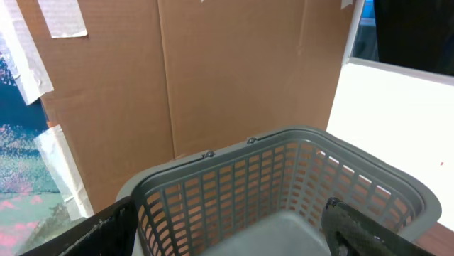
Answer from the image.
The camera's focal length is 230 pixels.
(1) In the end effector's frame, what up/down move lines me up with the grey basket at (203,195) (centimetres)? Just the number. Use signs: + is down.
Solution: 22.9
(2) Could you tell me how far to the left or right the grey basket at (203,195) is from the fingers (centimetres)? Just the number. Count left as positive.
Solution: 4.6
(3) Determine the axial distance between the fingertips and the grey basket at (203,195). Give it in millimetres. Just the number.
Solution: 261
